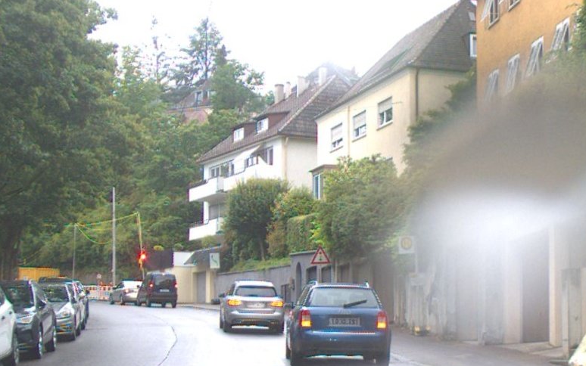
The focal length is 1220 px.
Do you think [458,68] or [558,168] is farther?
[458,68]

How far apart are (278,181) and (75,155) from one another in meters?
34.2

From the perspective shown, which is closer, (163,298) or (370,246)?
(370,246)

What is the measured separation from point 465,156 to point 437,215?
465 cm

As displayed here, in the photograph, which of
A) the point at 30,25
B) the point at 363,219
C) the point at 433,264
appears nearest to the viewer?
the point at 30,25

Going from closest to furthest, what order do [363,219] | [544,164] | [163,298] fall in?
[544,164] < [363,219] < [163,298]

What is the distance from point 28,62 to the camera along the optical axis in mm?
24846

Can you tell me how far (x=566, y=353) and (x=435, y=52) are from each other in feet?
137

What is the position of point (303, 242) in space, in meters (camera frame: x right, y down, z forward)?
(0.52, 2.79, 60.31)

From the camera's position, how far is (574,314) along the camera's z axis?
20445mm

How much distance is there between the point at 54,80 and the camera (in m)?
23.8

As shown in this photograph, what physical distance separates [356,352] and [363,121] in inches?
1828

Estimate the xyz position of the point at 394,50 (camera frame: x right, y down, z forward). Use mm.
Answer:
(5894, -7340, 71339)

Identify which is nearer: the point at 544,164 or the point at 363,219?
the point at 544,164

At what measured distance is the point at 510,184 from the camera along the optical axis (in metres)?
27.4

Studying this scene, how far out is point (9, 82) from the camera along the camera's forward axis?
77.7 ft

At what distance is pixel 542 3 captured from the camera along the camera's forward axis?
40495mm

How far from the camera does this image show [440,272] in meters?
32.7

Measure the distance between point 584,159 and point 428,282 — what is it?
7.42 meters

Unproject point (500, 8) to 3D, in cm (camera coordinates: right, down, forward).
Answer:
(765, -612, 4494)

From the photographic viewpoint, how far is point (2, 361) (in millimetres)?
19703

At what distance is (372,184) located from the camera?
130 ft

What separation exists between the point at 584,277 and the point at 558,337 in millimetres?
3478
